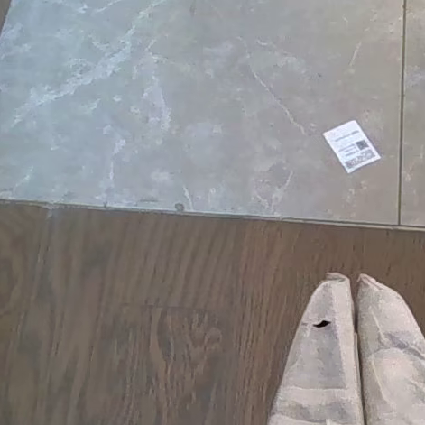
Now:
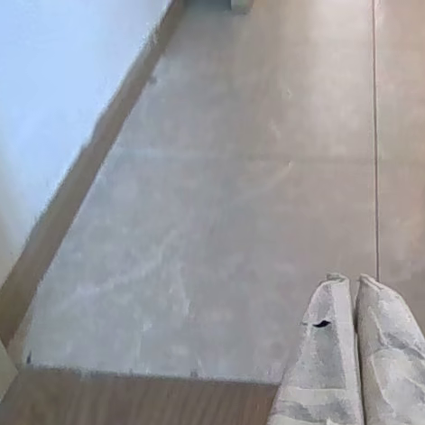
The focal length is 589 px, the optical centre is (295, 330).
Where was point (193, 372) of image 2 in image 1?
[179, 204]
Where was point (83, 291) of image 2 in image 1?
[38, 98]
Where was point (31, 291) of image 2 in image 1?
out of view
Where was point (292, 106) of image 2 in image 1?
out of view
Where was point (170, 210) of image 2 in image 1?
out of view
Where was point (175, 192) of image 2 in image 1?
out of view
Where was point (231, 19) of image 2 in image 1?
out of view
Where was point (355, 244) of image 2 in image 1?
[377, 26]
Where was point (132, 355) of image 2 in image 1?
[105, 184]
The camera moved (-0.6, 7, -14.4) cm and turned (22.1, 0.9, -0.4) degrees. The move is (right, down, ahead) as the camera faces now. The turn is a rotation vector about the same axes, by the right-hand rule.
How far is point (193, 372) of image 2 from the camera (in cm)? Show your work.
Match in image 1: (179, 204)
Lens distortion: small
With the camera's turn undone = (179, 204) rotated by (-22.1, -0.9, 0.4) degrees = (170, 433)
Disparity in y = 433 - 372 = 61 px
Pixels from centre = 433 - 330 = 103 px
Depth = (focal length * move down - pixels from centre * move ahead) / disparity = (589 * 7 - 103 * (-14.4)) / 61 = (4123 - (-1483.2)) / 61 = 5606.2 / 61 = 91.9 cm
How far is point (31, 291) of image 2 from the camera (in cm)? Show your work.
Match in image 1: out of view, so can't triangulate
Estimated depth ≈ 101.7 cm
